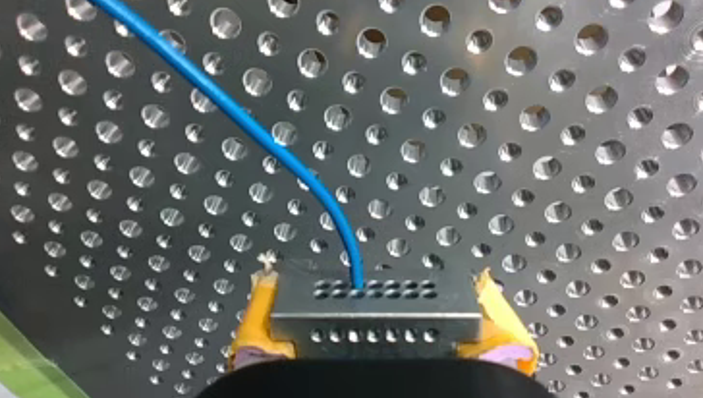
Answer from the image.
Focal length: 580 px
What's the camera depth reading for the table at (580,161)? Tell me briefly. -> Depth: 19.3 cm.
The point at (559,12) and the point at (53,136): which of them is farther from the lens? Tell me briefly. -> The point at (53,136) is the more distant one.
Of the point at (367,337) and the point at (118,184), which is a longer way from the camera? Tell me briefly. -> The point at (118,184), I'd say.
distance camera the point at (29,259)
Tell me briefly. -> I'd estimate 25.7 cm.
Does the point at (85,221) lie beyond 52 cm of the camera? -> no
Any idea how far the point at (367,337) is from the table at (580,161)? Tell me briefly. -> Around 11.5 cm.
